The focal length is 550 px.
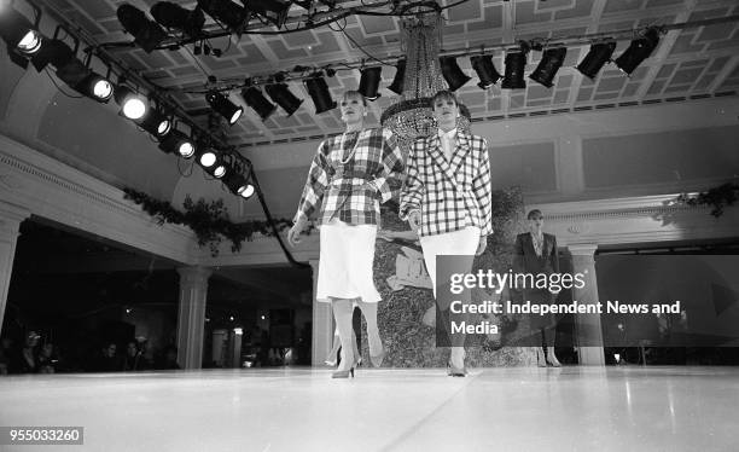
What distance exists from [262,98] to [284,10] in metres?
2.81

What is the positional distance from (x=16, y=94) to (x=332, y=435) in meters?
8.46

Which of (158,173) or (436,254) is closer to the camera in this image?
(436,254)

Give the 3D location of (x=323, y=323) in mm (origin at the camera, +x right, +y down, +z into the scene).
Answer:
(-922, 1927, 10844)

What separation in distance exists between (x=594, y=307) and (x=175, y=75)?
7.78 metres

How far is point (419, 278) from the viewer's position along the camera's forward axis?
5094 millimetres

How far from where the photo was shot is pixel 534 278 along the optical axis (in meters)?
4.74

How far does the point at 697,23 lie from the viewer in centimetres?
766

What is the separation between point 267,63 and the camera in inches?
345

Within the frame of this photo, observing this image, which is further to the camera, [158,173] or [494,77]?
[158,173]

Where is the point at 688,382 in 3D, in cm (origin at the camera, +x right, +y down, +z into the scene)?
(112, 55, 191)

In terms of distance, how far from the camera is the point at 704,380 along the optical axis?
2.10 metres

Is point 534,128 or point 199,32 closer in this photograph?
point 199,32

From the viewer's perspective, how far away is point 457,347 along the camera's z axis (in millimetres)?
2742

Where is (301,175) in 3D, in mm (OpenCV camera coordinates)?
(-1470, -1080, 11781)

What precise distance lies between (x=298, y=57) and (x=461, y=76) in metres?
2.69

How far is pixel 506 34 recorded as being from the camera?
809 centimetres

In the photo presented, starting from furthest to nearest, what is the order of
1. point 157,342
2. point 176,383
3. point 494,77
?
point 157,342 > point 494,77 > point 176,383

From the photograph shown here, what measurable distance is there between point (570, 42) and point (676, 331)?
545 cm

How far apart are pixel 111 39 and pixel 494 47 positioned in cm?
566

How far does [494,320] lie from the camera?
4.05 m

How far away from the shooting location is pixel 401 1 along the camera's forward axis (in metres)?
6.83

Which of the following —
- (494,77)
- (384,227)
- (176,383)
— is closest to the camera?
(176,383)
